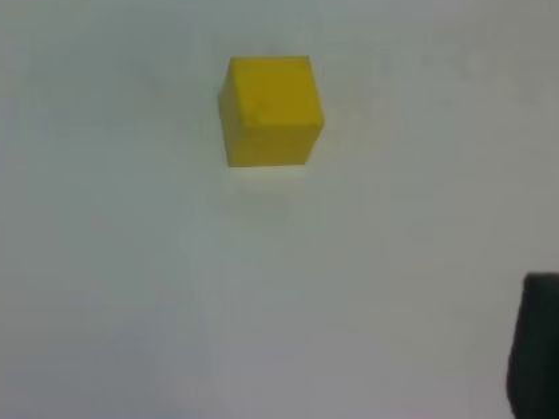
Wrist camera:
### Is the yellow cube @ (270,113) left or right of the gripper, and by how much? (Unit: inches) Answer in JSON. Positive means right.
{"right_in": 1.5}

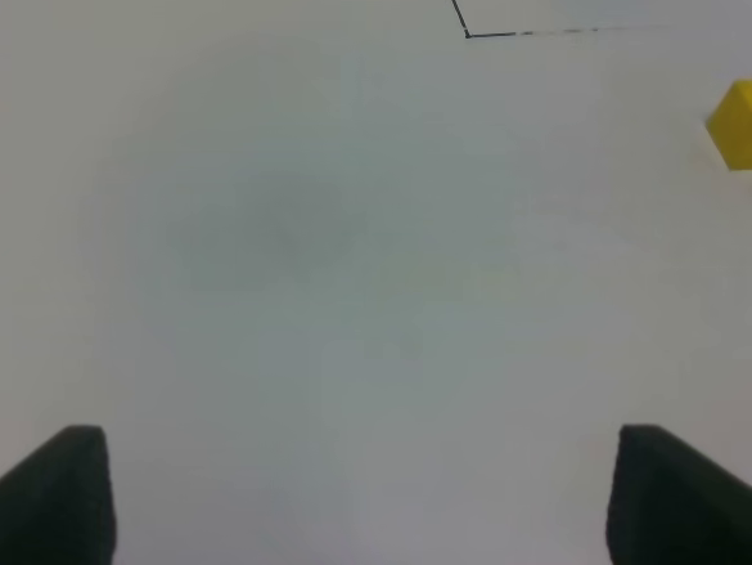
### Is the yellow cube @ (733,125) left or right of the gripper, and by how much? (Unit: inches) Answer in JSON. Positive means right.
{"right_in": 9.0}

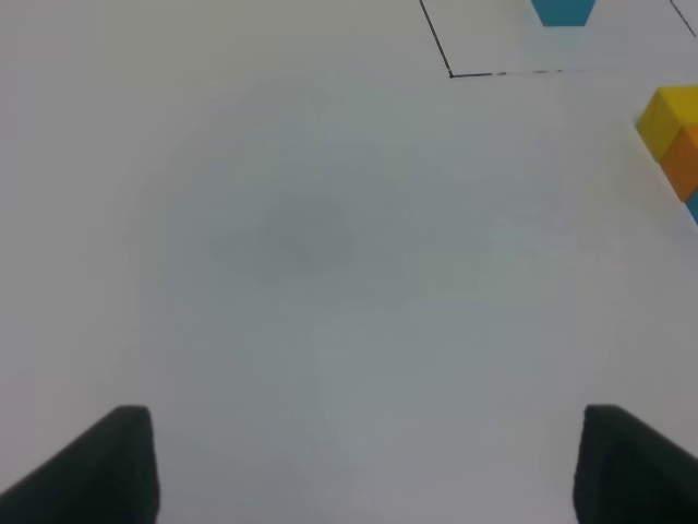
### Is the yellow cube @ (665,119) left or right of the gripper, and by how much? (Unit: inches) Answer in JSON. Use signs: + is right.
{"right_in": 8.6}

